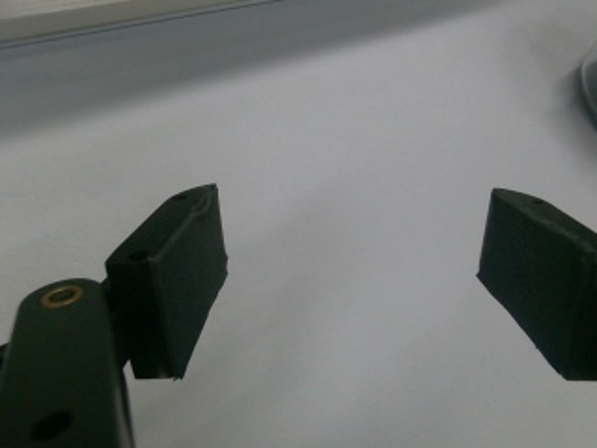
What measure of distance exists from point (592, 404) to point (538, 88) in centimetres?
21.5

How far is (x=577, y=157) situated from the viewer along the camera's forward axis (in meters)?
0.258

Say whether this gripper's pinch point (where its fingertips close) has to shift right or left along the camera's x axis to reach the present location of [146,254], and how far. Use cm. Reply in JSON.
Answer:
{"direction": "left", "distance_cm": 4.0}

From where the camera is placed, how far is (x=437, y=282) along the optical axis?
0.184m

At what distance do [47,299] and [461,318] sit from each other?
16.1cm

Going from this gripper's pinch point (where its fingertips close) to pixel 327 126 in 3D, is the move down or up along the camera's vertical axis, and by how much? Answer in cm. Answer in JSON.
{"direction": "up", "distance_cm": 4.7}

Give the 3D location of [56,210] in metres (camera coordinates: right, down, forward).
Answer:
(-0.089, -0.005, 0.156)

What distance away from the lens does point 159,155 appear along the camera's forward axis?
0.585 ft

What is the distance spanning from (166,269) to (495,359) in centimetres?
15.7

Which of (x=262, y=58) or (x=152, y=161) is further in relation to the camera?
(x=262, y=58)

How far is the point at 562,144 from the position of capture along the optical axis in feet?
0.853

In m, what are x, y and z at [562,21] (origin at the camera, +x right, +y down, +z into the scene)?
(0.236, -0.181, 0.343)

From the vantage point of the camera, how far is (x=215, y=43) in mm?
218

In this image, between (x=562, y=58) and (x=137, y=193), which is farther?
(x=562, y=58)

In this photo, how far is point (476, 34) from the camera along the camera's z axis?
294mm

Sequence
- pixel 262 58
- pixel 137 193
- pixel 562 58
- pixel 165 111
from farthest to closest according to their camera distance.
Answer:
pixel 562 58 > pixel 262 58 > pixel 165 111 > pixel 137 193

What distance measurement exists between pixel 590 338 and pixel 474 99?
21.7cm

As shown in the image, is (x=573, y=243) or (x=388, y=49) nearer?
(x=573, y=243)

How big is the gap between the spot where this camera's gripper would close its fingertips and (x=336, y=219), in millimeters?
80

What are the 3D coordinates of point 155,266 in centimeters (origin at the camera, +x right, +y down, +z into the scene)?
(-2.5, 0.7, 7.3)

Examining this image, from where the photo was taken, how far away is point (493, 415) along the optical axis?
0.161m

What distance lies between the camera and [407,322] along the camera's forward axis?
0.171 metres

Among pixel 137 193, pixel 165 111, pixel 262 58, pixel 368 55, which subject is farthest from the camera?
pixel 368 55

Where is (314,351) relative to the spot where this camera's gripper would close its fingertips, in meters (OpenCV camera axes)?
(-0.006, 0.054, 0.049)

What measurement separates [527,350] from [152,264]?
0.583 feet

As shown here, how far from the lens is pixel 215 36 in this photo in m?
0.221

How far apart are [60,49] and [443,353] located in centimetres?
21.7
